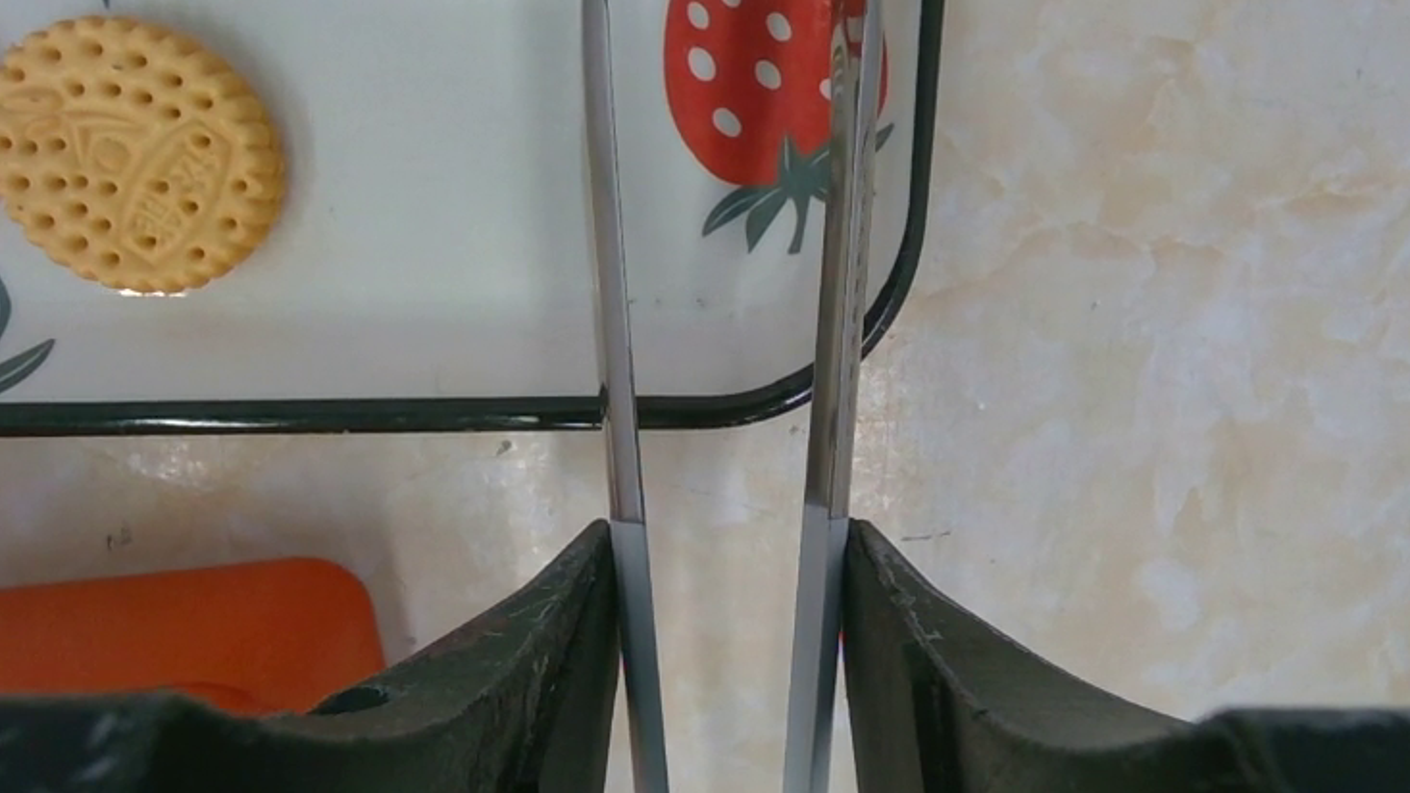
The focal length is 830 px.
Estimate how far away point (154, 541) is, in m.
0.184
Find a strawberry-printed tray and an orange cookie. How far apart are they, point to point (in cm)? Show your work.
Strawberry-printed tray: at (402, 314), depth ≈ 17.3 cm
Orange cookie: at (131, 156), depth ≈ 15.1 cm
Gap in the image plane ≈ 4.9 cm
Depth gap = 17.3 − 15.1 = 2.2 cm
Distance = √(gap in the image plane² + depth gap²) = √(4.9² + 2.2²) = 5.4 cm
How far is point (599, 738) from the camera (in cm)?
10.2
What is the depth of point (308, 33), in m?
0.157
